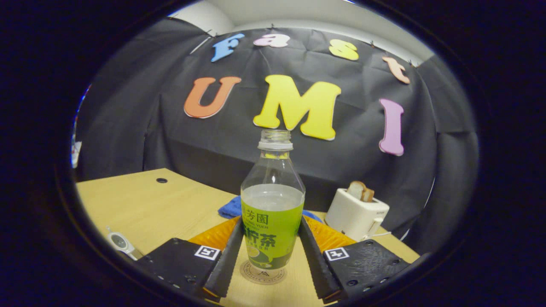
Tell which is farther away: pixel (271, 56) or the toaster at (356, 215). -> pixel (271, 56)
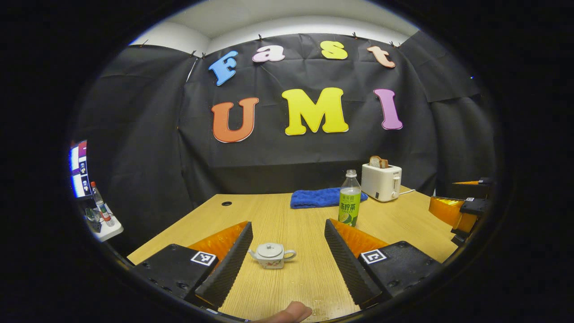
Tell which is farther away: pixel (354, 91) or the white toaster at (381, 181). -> pixel (354, 91)
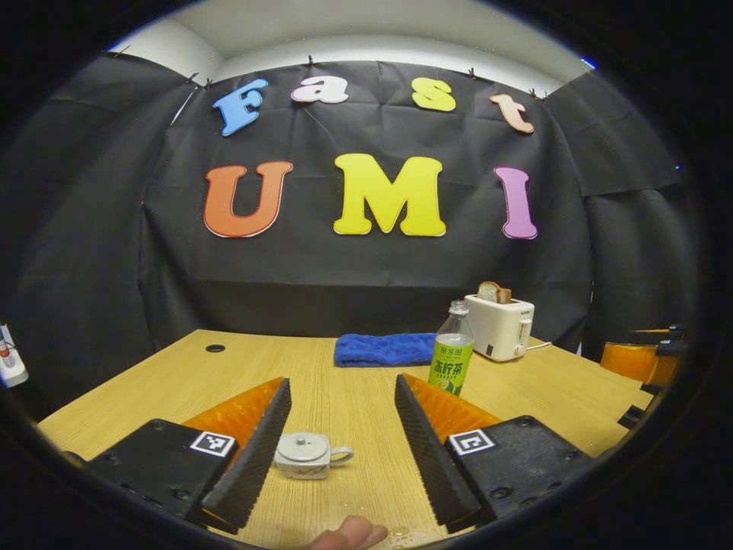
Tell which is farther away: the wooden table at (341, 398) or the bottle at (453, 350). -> the wooden table
